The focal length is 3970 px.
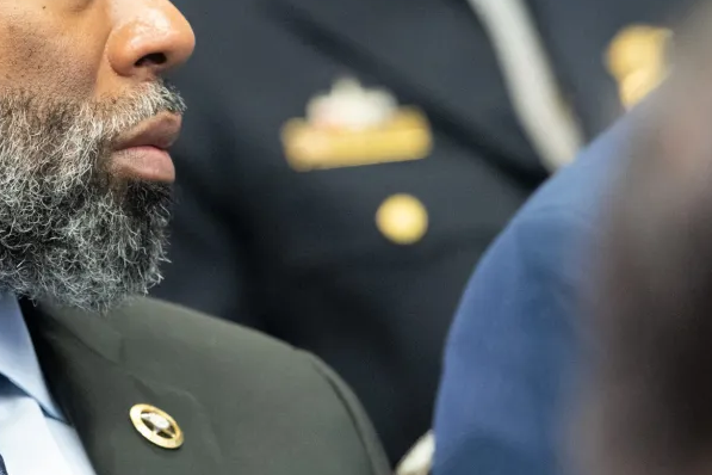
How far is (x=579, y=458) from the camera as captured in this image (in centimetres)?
187

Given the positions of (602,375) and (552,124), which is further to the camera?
(552,124)

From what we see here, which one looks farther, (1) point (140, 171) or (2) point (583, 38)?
(2) point (583, 38)

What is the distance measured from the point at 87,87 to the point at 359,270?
194cm

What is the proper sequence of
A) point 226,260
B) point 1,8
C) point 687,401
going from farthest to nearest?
point 226,260 → point 1,8 → point 687,401

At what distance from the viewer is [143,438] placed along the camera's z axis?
3.70m

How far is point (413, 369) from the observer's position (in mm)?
5567

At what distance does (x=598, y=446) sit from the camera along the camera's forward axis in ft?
5.89

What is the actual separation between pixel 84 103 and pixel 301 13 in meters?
2.34

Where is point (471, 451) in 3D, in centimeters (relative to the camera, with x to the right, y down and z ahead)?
(12, 21, 397)

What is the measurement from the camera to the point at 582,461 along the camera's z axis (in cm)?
185

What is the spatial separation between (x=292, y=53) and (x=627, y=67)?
56 cm

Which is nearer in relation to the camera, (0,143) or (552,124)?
(0,143)

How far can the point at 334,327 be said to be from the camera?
18.3 ft

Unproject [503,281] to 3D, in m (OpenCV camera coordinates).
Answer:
(0.15, 0.04, 3.99)

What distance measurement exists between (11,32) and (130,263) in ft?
0.83

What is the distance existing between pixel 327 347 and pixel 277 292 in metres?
0.13

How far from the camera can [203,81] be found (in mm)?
5677

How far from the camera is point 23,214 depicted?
360cm

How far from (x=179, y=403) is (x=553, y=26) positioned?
7.72 feet

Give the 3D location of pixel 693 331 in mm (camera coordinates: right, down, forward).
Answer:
(139, 39, 1647)

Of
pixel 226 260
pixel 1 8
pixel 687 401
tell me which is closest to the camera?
pixel 687 401

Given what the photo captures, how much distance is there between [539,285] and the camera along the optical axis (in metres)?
3.88
